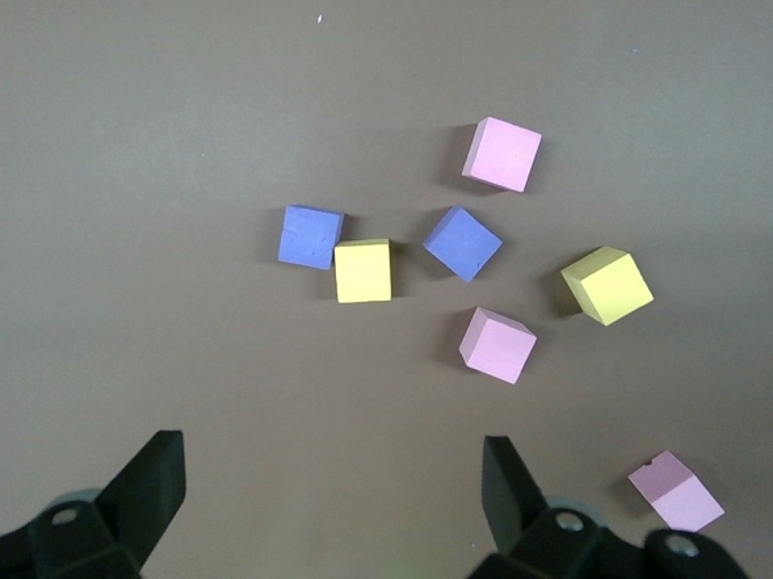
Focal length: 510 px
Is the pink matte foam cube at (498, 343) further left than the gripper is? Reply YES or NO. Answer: NO
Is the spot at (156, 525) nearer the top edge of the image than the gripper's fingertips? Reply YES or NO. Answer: NO
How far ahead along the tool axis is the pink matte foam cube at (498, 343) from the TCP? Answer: about 39.7 centimeters
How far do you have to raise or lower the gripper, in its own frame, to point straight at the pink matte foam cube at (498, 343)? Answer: 5.4 centimeters down
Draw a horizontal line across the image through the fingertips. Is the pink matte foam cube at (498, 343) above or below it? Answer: above
